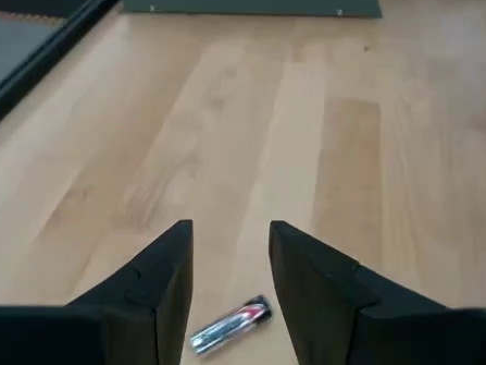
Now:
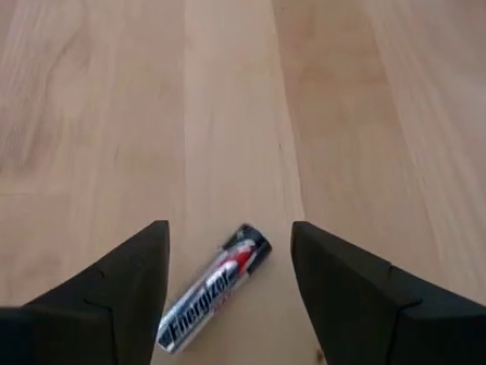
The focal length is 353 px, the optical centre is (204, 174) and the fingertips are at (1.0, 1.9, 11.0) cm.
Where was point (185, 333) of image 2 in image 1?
[206, 347]
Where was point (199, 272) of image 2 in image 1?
[226, 315]
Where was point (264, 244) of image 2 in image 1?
[269, 308]
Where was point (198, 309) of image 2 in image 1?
[218, 334]
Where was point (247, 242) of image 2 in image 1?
[259, 304]
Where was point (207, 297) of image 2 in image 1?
[226, 328]
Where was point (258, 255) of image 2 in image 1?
[263, 313]
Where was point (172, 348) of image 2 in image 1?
[197, 352]
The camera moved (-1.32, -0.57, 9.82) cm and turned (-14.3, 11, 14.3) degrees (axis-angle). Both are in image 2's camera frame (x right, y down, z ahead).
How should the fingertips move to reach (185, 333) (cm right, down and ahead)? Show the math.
In image 1: (206, 347)
Lens distortion: small
With the camera's turn undone = (206, 347) rotated by (14.3, -11, -14.3) degrees = (170, 252)
Shift in y = 252 − 333 = -81 px
Pixels from centre = 252 − 174 = 78 px
Depth = (focal length × move down − pixels from centre × move ahead) / shift = (353 × (-0.57) − 78 × 9.82) / (-81) = (-201.21 − 765.96) / (-81) = -967.17 / (-81) = 11.9 cm
Right of the camera = (x − centre x) × depth / focal length = (185 − 204) × 11.9 / 353 = -0.6 cm
Down from the camera = (y − centre y) × depth / focal length = (333 − 174) × 11.9 / 353 = 5.4 cm
Offset = (right, down, depth) − fingertips = (-0.6, 5.4, 11.9) − (1.0, 1.9, 11.0) = (-1.6, 3.5, 0.9) cm
Between the fingers? no
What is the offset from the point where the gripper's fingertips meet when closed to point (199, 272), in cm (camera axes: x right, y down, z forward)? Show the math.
In image 1: (226, 315)
Lens distortion: small
With the camera's turn undone = (226, 315) rotated by (14.3, -11, -14.3) degrees = (181, 220)
Shift in y = 220 − 272 = -52 px
Pixels from centre = 220 − 174 = 46 px
Depth = (focal length × move down − pixels from centre × move ahead) / shift = (353 × (-0.57) − 46 × 9.82) / (-52) = (-201.21 − 451.72) / (-52) = -652.93 / (-52) = 12.6 cm
Right of the camera = (x − centre x) × depth / focal length = (199 − 204) × 12.6 / 353 = -0.2 cm
Down from the camera = (y − centre y) × depth / focal length = (272 − 174) × 12.6 / 353 = 3.5 cm
Offset = (right, down, depth) − fingertips = (-0.2, 3.5, 12.6) − (1.0, 1.9, 11.0) = (-1.2, 1.6, 1.6) cm
Between the fingers? no
